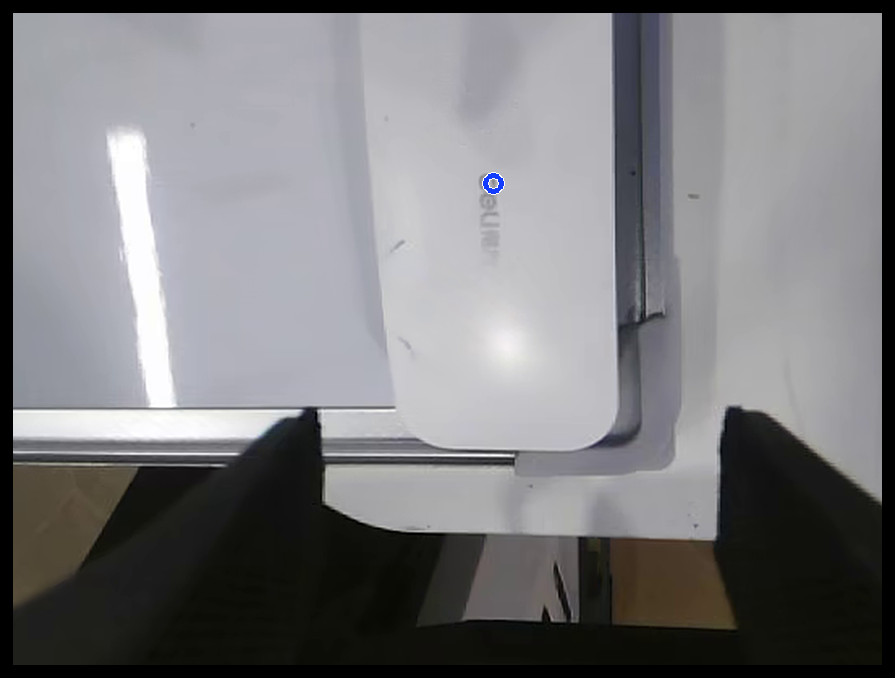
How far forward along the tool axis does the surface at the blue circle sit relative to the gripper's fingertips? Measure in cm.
8.7
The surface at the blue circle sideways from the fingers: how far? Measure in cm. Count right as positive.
-0.4
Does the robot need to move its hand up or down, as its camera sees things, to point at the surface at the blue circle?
up
